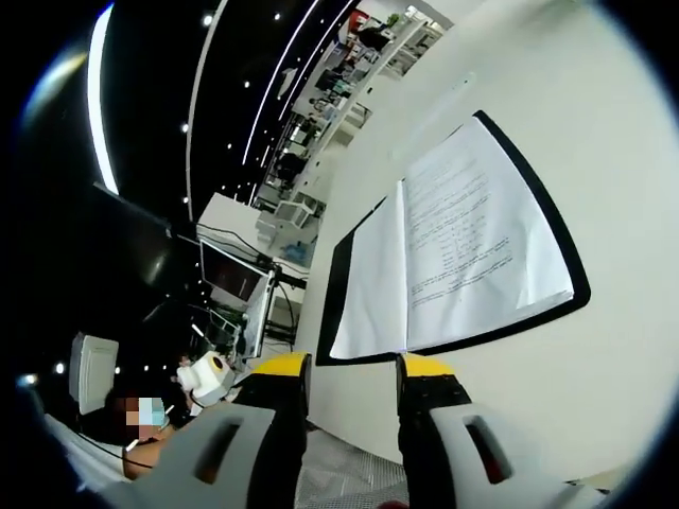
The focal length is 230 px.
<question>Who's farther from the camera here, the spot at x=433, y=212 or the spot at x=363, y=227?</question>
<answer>The spot at x=363, y=227</answer>
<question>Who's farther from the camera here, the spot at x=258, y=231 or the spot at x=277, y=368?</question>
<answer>The spot at x=258, y=231</answer>
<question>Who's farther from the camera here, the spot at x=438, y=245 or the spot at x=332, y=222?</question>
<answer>The spot at x=332, y=222</answer>
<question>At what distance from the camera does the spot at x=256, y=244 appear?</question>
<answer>420.4 cm</answer>
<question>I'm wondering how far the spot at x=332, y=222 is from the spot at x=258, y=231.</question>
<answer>398.0 cm</answer>
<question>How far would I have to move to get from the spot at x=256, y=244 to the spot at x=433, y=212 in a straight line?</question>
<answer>439.5 cm</answer>
